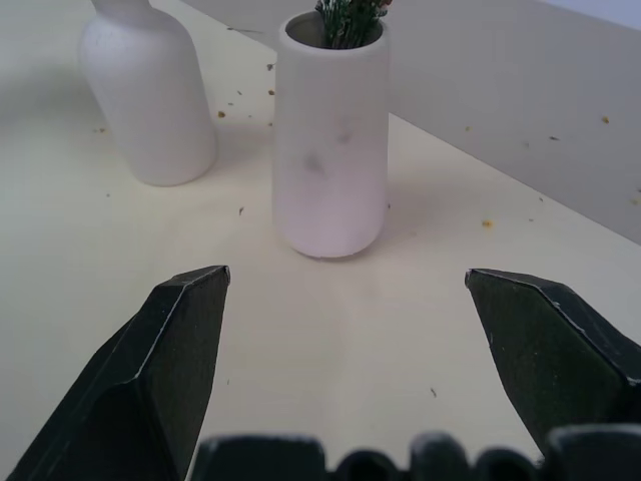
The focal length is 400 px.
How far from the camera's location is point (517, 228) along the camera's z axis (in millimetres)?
301

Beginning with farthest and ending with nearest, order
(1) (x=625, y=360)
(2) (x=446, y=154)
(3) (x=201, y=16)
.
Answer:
1. (3) (x=201, y=16)
2. (2) (x=446, y=154)
3. (1) (x=625, y=360)

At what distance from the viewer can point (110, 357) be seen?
6.1 cm

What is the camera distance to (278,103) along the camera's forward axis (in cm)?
22.0

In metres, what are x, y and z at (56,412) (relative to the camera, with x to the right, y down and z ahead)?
(-0.037, 0.025, 0.056)

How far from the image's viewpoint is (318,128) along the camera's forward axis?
0.207m

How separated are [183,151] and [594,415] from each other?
0.300 m

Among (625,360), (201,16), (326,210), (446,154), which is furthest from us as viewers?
(201,16)

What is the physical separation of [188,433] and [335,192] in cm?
17.8

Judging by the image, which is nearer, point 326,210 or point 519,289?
point 519,289

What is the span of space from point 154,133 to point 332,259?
6.27 inches

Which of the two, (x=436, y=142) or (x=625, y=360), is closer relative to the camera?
(x=625, y=360)

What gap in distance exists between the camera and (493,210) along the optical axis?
0.313 metres

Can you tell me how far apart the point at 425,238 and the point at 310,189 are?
0.103 metres

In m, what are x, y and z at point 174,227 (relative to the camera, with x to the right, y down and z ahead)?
(-0.105, -0.009, 0.295)

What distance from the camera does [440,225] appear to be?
0.978 ft

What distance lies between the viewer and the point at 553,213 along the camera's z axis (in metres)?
0.315

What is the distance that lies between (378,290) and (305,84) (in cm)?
13.6

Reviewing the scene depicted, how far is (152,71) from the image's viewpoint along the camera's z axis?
259mm

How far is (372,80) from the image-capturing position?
19.5 centimetres

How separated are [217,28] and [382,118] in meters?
0.405

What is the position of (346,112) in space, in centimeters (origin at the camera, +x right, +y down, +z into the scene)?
(1.6, -6.4, 20.0)

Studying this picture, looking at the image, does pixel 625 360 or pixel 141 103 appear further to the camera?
pixel 141 103
